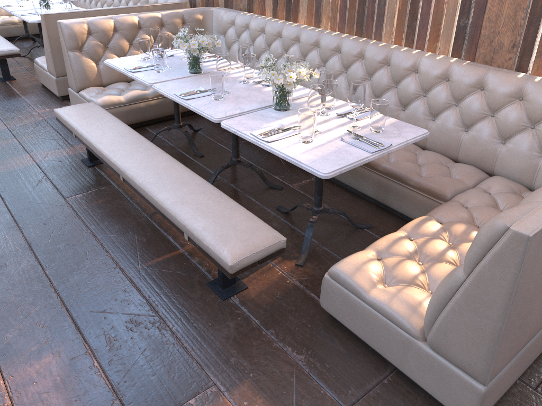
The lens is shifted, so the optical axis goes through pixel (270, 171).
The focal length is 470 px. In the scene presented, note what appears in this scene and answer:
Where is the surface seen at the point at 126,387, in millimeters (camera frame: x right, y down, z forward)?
(-560, 841, 1818)

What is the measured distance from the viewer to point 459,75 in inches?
116

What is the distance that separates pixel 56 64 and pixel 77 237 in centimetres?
261

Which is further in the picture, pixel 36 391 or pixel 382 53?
pixel 382 53

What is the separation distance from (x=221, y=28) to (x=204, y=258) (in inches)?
117

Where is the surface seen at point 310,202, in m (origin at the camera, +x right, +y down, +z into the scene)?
(0.26, 0.20, 3.08)

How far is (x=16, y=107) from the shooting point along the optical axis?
4.60 m

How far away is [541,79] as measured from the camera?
2.67m

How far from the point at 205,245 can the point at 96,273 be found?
75 cm

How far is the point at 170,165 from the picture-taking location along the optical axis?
264cm

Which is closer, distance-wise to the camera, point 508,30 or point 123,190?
point 508,30

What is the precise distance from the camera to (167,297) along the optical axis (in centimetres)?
227

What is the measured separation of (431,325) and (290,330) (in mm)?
668

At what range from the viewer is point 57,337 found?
204cm

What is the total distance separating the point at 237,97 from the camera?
9.42 ft

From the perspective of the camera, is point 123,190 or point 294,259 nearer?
point 294,259

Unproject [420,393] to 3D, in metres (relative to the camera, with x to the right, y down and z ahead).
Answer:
(0.58, 0.86, 1.82)

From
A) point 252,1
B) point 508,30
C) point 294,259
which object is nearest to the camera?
point 294,259

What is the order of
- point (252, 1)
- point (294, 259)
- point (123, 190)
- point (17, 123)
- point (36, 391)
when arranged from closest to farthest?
point (36, 391) < point (294, 259) < point (123, 190) < point (17, 123) < point (252, 1)

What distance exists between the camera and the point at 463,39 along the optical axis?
121 inches

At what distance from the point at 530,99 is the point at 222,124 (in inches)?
68.3

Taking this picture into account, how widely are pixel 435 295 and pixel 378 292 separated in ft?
0.98

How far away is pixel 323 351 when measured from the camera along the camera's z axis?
1.99 meters
